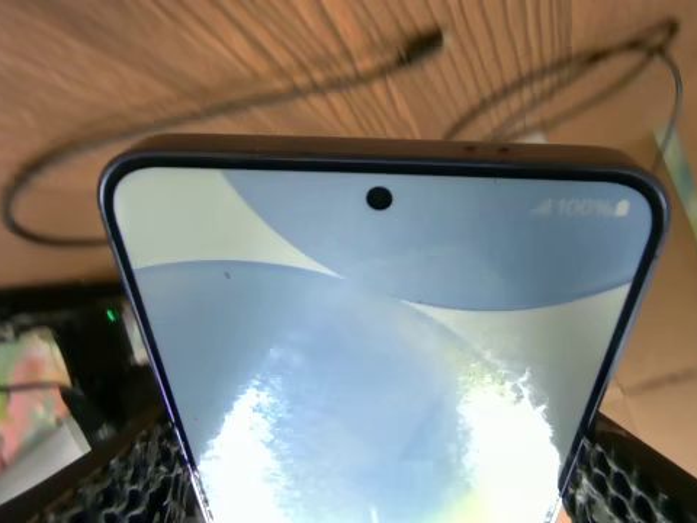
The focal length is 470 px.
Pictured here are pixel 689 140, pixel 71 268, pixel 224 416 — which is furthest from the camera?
pixel 689 140

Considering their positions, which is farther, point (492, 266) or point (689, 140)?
point (689, 140)

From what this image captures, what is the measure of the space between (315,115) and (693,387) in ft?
2.991

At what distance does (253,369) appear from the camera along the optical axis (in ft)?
0.260

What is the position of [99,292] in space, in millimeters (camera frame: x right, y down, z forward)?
(-253, 32, 501)

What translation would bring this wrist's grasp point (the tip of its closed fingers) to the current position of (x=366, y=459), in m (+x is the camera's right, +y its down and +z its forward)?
(-0.004, 0.004, -0.006)

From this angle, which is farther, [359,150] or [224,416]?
[224,416]

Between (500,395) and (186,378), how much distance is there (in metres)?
0.053

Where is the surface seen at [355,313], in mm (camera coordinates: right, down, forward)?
(1, 8, 72)

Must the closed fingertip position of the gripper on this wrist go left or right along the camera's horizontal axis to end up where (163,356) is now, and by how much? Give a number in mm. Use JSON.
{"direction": "left", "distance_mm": 37}

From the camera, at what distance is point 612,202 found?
0.193 feet

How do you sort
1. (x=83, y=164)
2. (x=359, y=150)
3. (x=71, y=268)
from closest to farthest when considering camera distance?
(x=359, y=150) < (x=83, y=164) < (x=71, y=268)

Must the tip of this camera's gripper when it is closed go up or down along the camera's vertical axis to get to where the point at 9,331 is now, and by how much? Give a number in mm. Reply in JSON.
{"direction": "down", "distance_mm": 29}

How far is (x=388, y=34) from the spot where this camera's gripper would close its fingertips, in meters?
0.192

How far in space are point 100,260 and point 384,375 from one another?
1.408ft

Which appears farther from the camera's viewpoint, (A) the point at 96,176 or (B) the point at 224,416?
(A) the point at 96,176

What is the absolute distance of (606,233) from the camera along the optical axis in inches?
2.39

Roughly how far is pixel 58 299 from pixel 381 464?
467 millimetres

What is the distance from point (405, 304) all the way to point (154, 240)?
3.7 centimetres

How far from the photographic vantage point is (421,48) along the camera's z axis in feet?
0.806

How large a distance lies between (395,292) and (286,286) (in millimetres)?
16

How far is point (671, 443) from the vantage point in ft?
2.737

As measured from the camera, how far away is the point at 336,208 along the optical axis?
0.207 feet

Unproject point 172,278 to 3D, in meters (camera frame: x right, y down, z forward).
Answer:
(-0.026, 0.002, 0.072)

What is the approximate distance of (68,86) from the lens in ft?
0.620

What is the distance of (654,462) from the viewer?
0.066 m

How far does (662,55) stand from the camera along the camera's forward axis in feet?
1.294
